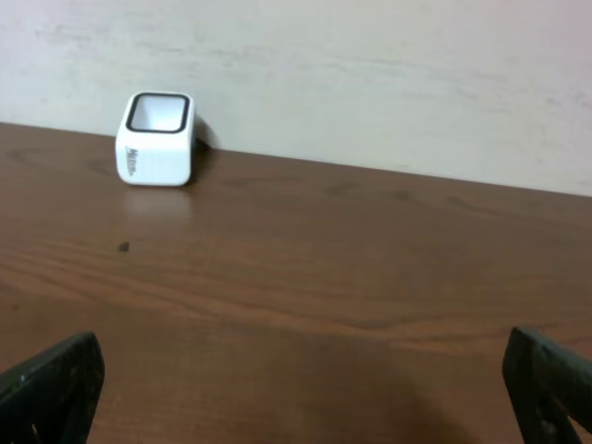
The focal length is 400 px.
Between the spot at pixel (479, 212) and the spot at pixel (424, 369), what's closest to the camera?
the spot at pixel (424, 369)

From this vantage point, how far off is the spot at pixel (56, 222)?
around 416 mm

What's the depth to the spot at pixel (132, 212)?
around 443 mm

